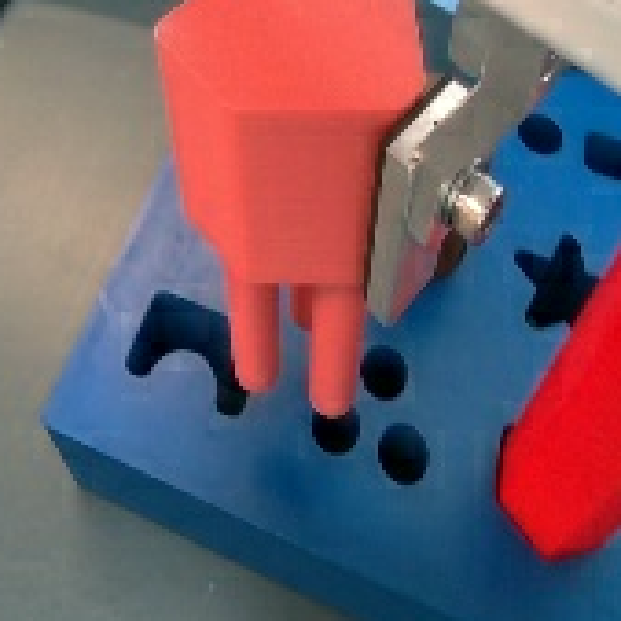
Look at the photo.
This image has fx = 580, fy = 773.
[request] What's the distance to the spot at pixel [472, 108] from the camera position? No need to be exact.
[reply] around 11 cm
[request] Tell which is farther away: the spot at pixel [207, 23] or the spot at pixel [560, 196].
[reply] the spot at pixel [560, 196]
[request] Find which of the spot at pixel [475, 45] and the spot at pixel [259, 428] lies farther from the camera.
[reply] the spot at pixel [259, 428]
